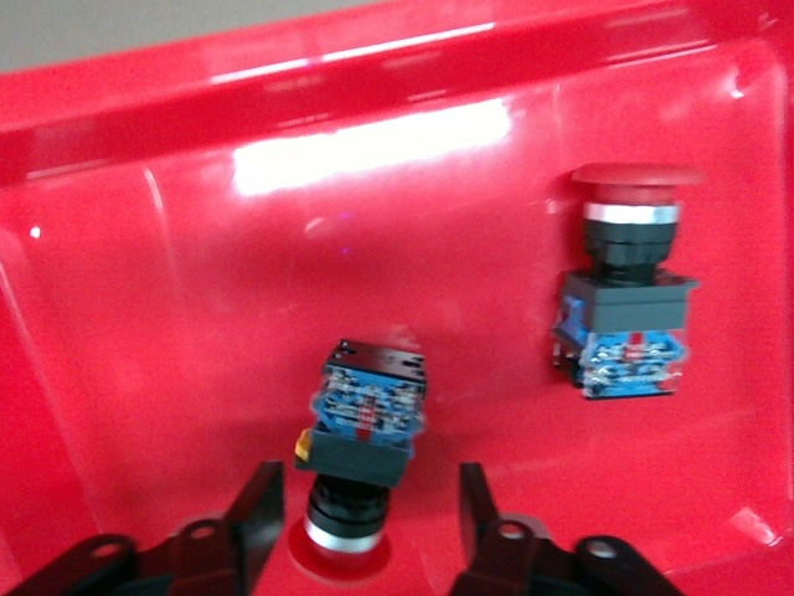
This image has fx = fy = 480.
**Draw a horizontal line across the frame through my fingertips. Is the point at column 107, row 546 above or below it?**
below

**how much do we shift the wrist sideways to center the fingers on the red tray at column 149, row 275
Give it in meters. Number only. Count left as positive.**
0.078

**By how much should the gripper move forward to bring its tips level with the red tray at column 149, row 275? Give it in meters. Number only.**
0.011

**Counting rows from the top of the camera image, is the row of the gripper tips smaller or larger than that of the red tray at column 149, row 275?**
larger

